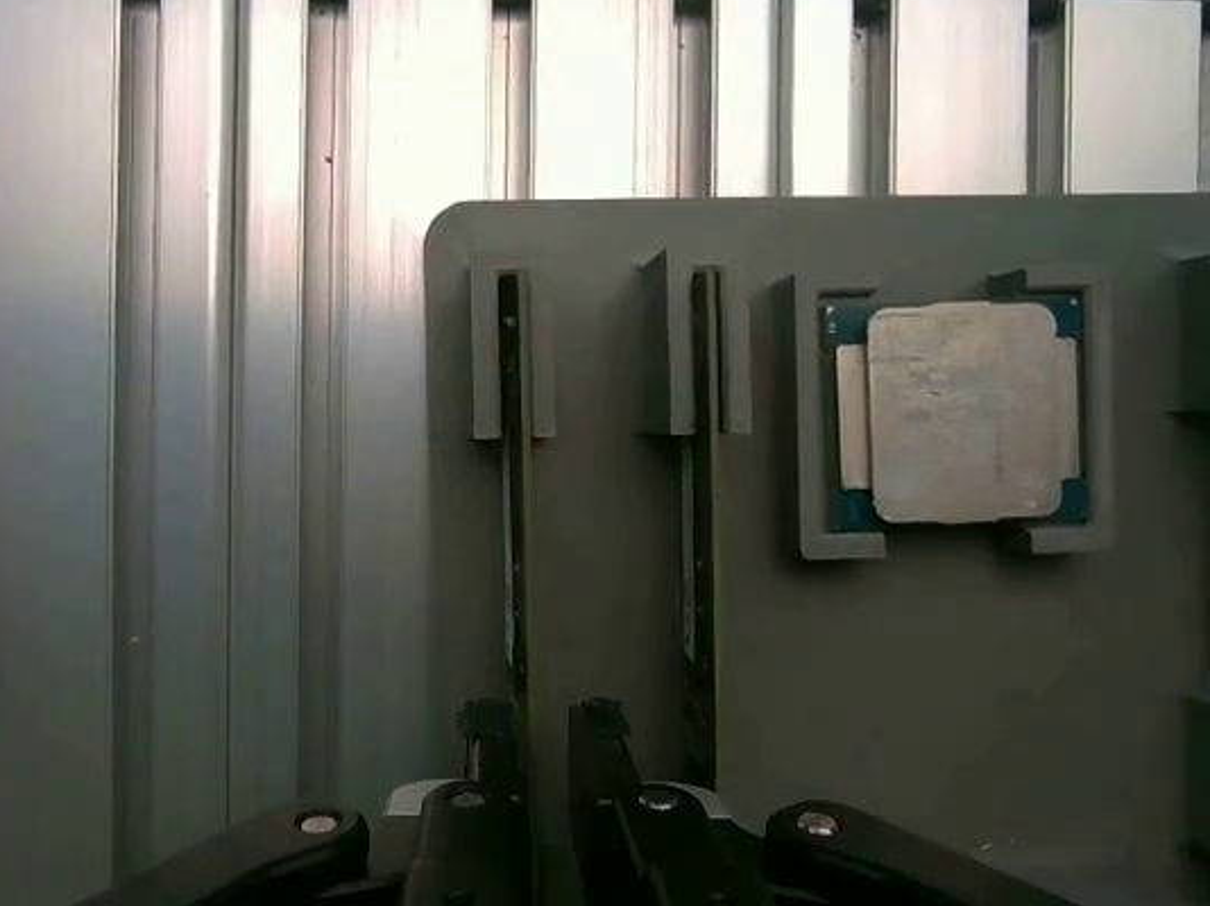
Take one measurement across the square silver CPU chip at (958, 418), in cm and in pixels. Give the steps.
Real span ≈ 4.4 cm
Edge pixels: (956, 302), (960, 524)
Apparent span = √((960 - 956)² + (524 - 302)²) = 222 px
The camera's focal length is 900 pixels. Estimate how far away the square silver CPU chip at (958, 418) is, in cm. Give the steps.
Distance from the camera = focal length · real span / apparent span = 900 · 4.4 / 222 = 17.8 cm
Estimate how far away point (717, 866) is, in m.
0.09
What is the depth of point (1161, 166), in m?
0.20
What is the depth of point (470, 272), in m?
0.18
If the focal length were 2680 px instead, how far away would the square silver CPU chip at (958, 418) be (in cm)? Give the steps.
Distance from the camera = focal length · real span / apparent span = 2680 · 4.4 / 222 = 53.1 cm
